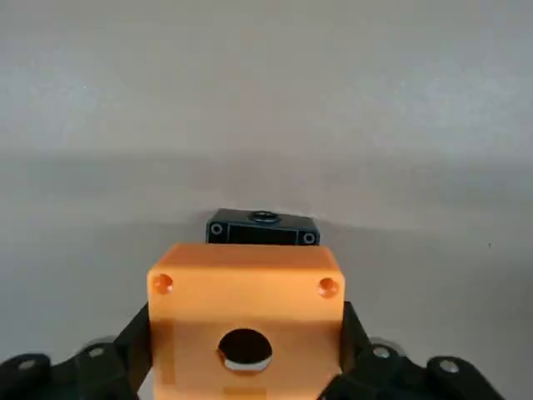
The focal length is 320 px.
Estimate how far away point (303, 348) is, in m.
0.130
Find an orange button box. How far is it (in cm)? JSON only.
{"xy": [246, 312], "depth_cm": 12.8}
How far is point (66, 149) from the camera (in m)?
0.222
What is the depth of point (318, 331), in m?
0.129
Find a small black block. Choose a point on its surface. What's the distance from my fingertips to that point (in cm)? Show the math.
Where the fingertips would meet: at (250, 309), depth ≈ 15.6 cm
Small black block: at (262, 227), depth ≈ 19.7 cm
Forward = object depth − fingertip depth = 19.7 − 15.6 = 4.1 cm
Right of the fingertips ≈ 0.5 cm
Down from the fingertips ≈ -3.7 cm
Straight-line distance = √(forward² + right² + down²) = √(4.1² + 0.5² + (-3.7)²) = 5.5 cm
